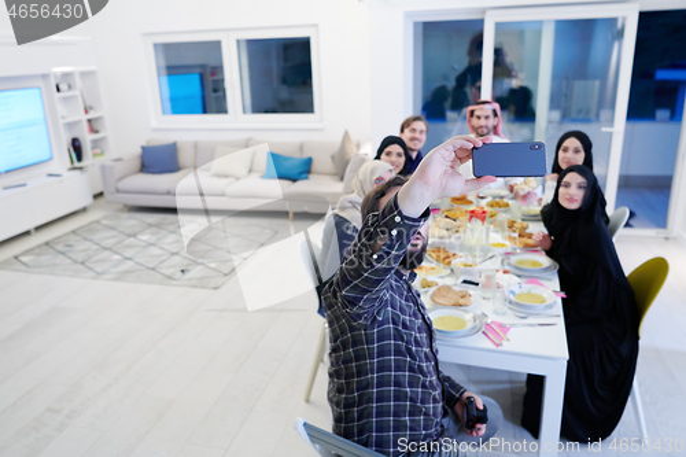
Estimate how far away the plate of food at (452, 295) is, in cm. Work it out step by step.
Endpoints: (429, 295), (474, 298)
Actual size ≈ 17.3 cm
Size in the image = √((474 - 429)² + (298 - 295)²) = 45 px
Focal length ≈ 520 px
Distance = focal length · actual size / size in the image = 520 · 17.3 / 45 = 199.9 cm
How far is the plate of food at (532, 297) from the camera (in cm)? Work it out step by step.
Endpoints: (508, 294), (557, 299)
Actual size ≈ 19.6 cm
Size in the image = √((557 - 508)² + (299 - 294)²) = 49 px
Distance = focal length · actual size / size in the image = 520 · 19.6 / 49 = 208.0 cm
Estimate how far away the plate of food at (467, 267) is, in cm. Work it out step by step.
Endpoints: (451, 268), (479, 268)
Actual size ≈ 12.4 cm
Size in the image = 479 - 451 = 28 px
Distance = focal length · actual size / size in the image = 520 · 12.4 / 28 = 230.3 cm
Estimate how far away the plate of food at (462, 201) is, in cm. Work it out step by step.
Endpoints: (451, 202), (472, 201)
Actual size ≈ 14.0 cm
Size in the image = √((472 - 451)² + (202 - 201)²) = 21 px
Distance = focal length · actual size / size in the image = 520 · 14.0 / 21 = 346.7 cm
